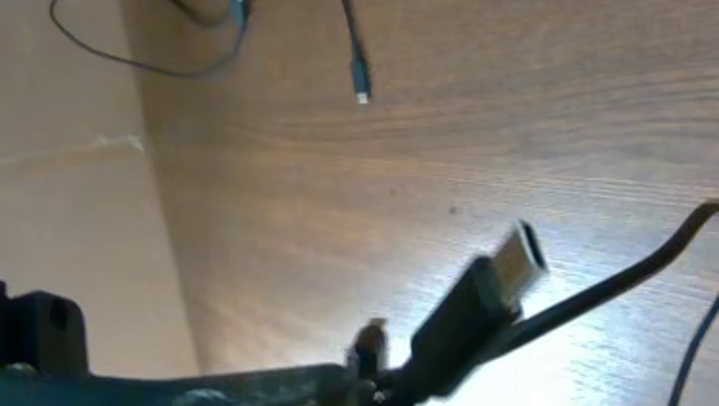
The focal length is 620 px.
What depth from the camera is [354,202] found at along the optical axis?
19.37 inches

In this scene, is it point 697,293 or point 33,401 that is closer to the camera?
point 33,401

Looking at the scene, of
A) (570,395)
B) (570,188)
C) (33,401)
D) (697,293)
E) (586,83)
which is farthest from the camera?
(570,395)

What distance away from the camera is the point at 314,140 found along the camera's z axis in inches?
20.39

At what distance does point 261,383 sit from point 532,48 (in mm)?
261

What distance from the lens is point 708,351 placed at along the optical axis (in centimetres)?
28.3

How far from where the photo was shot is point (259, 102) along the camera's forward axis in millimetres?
579

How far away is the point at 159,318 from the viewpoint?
2.920ft

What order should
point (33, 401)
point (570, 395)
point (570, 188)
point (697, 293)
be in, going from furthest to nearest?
point (570, 395)
point (570, 188)
point (697, 293)
point (33, 401)

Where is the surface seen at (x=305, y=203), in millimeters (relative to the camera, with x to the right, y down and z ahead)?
(-48, 1, 559)

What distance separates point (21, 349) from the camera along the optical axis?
6.08 inches

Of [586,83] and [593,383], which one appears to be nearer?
[586,83]

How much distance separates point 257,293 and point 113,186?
28.7 cm

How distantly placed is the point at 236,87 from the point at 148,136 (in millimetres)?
297

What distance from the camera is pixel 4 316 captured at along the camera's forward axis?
0.156 metres

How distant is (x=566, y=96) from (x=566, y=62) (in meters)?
0.017

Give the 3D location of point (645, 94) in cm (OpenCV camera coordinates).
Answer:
(13.1, -4.9, 28.0)

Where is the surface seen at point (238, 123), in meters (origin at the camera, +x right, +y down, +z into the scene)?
(-0.121, -0.079, 0.627)

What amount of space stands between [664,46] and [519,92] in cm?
8.4

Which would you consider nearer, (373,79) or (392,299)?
(373,79)

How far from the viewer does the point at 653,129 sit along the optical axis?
281mm

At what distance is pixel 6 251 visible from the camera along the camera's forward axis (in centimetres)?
77.0

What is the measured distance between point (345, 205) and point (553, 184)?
8.23 inches
